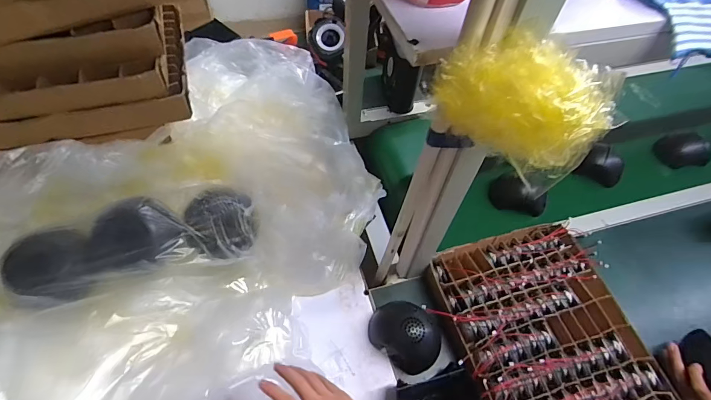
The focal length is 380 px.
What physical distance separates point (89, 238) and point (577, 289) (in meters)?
0.875

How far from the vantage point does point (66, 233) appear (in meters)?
0.598

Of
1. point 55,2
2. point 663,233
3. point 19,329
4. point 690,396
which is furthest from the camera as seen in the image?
point 663,233

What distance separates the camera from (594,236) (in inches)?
33.79

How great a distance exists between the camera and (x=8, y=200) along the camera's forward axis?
518 millimetres

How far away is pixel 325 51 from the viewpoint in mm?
1031

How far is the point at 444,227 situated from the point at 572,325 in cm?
32.4

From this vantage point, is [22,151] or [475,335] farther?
[475,335]

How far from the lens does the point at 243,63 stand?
3.091 ft

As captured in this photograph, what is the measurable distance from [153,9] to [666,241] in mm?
1203

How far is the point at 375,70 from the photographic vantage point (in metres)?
1.141

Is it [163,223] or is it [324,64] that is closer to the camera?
[163,223]

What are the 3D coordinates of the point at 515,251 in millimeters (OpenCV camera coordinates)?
(324, 104, 765)

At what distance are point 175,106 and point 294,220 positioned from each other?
0.920 feet

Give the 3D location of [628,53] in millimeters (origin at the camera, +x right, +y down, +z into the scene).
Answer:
(324, -174, 449)

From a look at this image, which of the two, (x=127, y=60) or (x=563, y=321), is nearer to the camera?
(x=127, y=60)

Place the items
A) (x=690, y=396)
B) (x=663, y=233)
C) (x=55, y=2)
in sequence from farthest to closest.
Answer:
(x=663, y=233) > (x=690, y=396) > (x=55, y=2)

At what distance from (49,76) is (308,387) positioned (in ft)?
1.906

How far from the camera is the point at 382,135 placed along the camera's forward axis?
3.449 feet

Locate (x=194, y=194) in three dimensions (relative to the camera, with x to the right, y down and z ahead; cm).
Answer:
(-28.5, -0.9, 67.0)

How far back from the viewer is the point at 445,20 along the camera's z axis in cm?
41.2

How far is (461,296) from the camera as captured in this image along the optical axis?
2.313 ft

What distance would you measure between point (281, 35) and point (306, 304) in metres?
0.790
